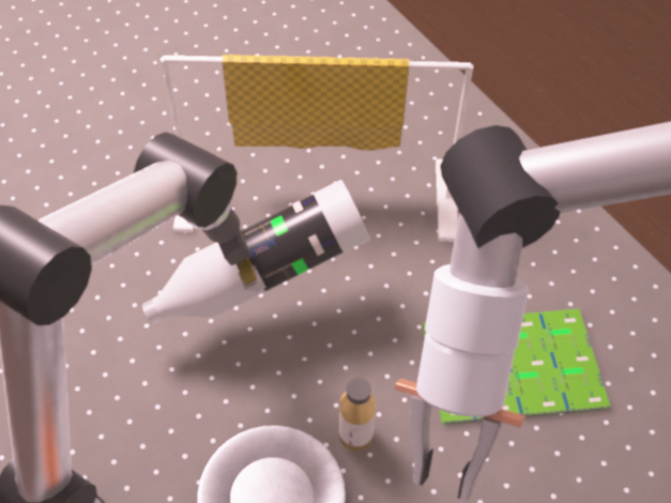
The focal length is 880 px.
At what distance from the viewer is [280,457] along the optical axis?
1.143m

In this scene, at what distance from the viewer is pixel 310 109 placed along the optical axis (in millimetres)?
1233

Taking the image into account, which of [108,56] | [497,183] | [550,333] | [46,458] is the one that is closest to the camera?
[497,183]

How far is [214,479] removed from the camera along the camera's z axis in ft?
3.662

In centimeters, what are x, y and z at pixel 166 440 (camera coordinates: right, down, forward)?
(-22.5, 25.1, 116.0)

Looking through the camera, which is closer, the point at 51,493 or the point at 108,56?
the point at 51,493

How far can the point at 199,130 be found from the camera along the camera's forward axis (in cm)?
149.1

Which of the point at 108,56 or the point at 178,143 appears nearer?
the point at 178,143

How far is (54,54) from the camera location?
1.602 metres

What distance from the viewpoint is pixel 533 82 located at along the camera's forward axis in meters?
2.832

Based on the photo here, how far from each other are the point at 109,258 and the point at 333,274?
0.344m

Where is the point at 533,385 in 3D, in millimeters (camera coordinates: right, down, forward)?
(268, 182, 1201)

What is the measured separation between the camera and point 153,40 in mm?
1624

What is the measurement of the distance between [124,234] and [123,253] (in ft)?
1.764

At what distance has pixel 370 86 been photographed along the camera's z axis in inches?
47.02

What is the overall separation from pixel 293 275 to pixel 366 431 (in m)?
0.221

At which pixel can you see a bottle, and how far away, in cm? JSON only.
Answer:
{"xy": [356, 415], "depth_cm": 107.4}

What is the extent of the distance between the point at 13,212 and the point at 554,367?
77.2cm
